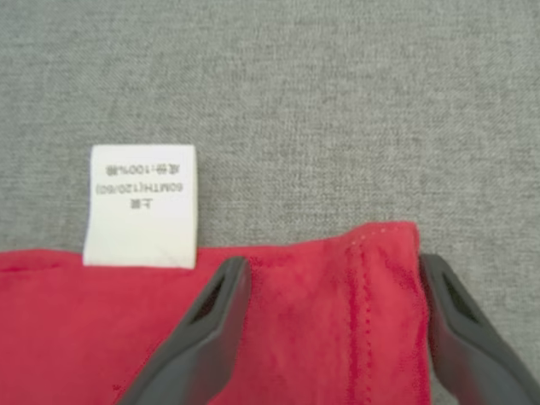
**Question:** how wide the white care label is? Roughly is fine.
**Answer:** Best guess: 3 centimeters.

